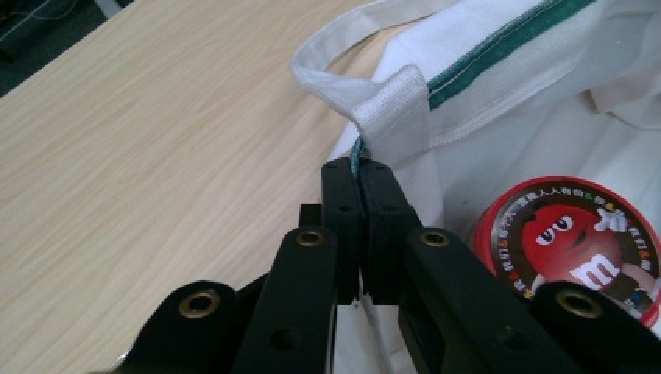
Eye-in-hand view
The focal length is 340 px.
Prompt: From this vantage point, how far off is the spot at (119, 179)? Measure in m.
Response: Roughly 0.268m from the viewpoint.

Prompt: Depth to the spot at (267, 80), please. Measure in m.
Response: 0.280m from the camera.

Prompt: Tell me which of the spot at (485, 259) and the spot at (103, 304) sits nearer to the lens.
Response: I'd say the spot at (485, 259).

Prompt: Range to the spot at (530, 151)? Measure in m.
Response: That's 0.222m.

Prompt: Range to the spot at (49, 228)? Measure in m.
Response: 0.262m, roughly.

